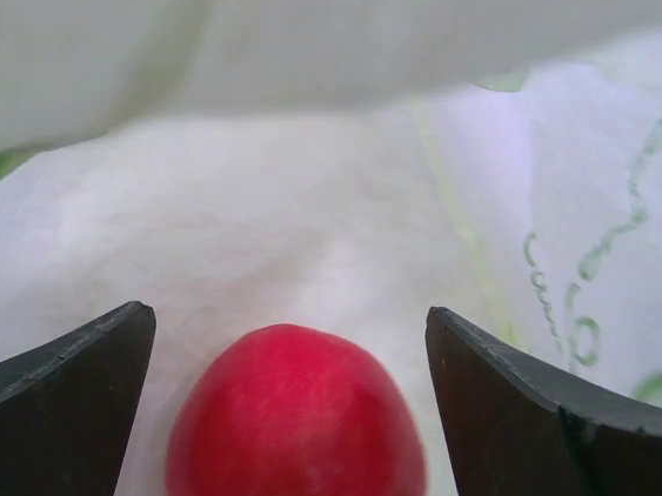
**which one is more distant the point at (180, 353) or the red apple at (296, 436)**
point at (180, 353)

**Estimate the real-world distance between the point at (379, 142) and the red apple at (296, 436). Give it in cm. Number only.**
16.5

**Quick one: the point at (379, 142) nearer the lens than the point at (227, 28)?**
no

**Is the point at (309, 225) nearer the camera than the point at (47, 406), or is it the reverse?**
point at (47, 406)

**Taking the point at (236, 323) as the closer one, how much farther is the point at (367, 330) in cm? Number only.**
3.5

